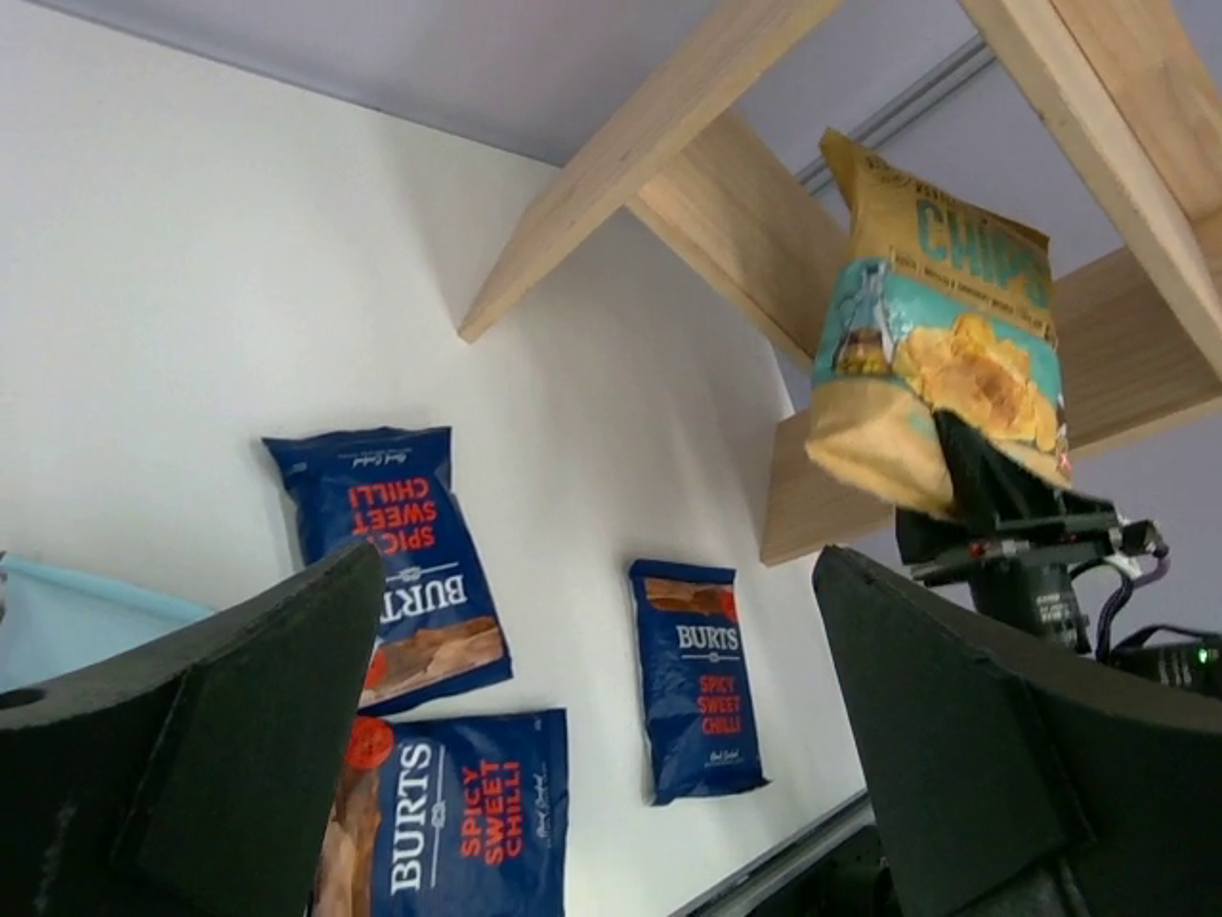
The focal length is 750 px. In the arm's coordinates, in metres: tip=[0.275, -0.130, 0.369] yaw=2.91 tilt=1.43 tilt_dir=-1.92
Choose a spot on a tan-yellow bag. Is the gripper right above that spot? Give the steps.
Tan-yellow bag: at (940, 316)
Spot straight below the gripper: (179, 758)
Offset right in the picture ≈ 0.286 m
Offset up in the picture ≈ 0.250 m
Picture right, in the arm's axes = (cos(yaw), sin(yaw)) = (cos(2.91), sin(2.91)) = (-0.973, 0.230)
Picture up, in the arm's axes = (-sin(yaw), cos(yaw)) = (-0.230, -0.973)
Move = offset right × picture right + offset up × picture up = 0.286 × (-0.973, 0.230) + 0.250 × (-0.230, -0.973) = (-0.336, -0.177) m
Goal = tip + move = (0.275, -0.130) + (-0.336, -0.177) = (-0.061, -0.307) m
Distance to move = √((-0.336)² + (-0.177)²) = 0.380 m
Lined up (within 0.02 m)? 0.380 ≥ 0.02, so no
